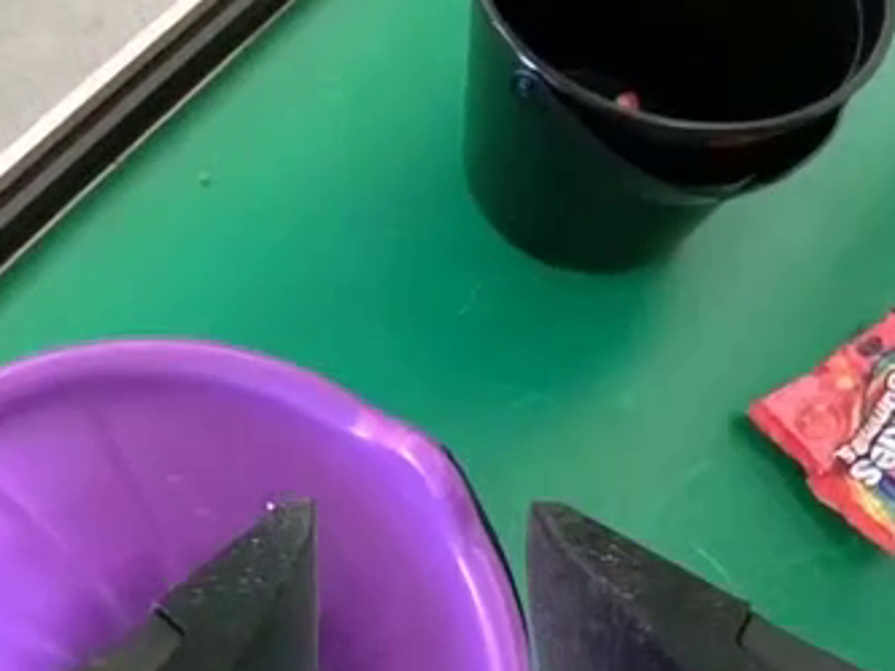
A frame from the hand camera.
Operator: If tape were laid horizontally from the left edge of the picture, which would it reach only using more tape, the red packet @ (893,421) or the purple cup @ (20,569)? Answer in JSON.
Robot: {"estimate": "the red packet"}
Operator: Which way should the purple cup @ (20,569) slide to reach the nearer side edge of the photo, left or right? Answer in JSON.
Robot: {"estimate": "left"}
